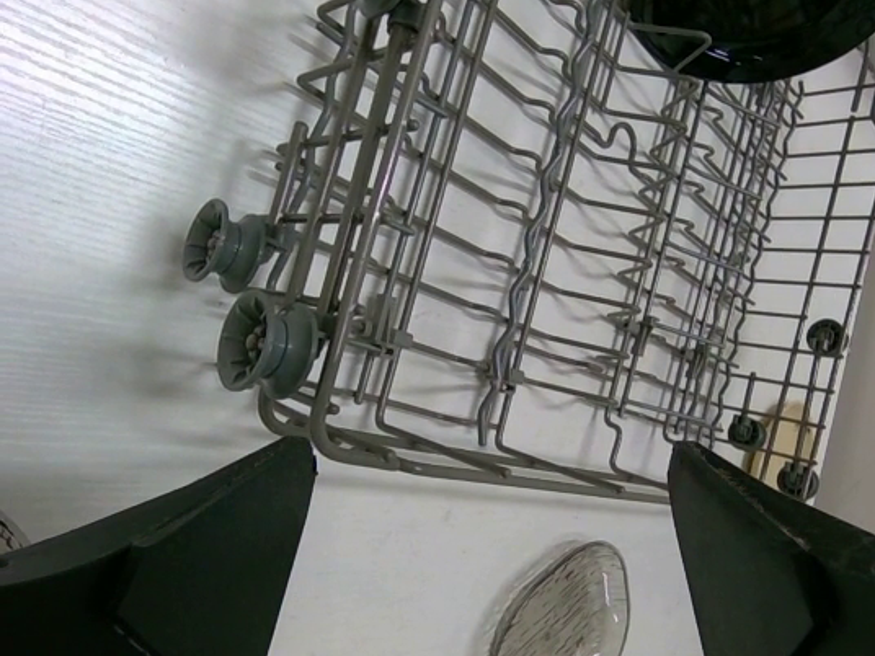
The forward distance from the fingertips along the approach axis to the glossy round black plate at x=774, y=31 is 0.32 meters.
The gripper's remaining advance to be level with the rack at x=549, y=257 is 0.22 meters.
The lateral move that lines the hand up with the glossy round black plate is 0.16 meters right.
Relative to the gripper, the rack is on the right.
